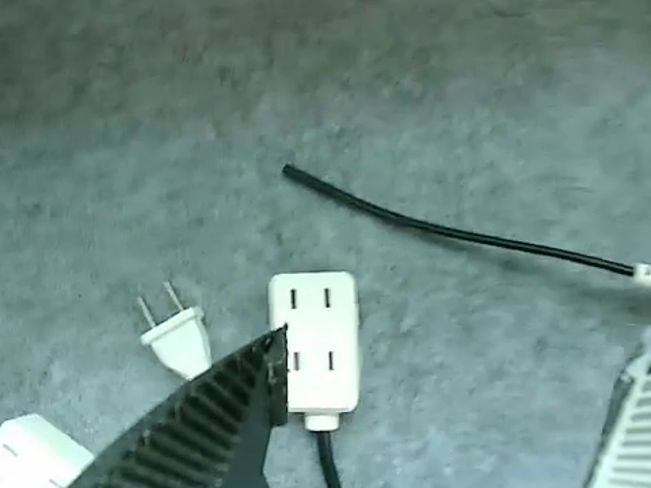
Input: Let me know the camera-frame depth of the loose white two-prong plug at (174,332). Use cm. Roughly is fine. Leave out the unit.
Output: 23
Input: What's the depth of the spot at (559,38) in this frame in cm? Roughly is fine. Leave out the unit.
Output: 24
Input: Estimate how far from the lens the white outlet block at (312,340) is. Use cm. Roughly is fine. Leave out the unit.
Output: 22
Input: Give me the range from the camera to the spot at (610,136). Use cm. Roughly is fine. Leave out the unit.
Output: 23
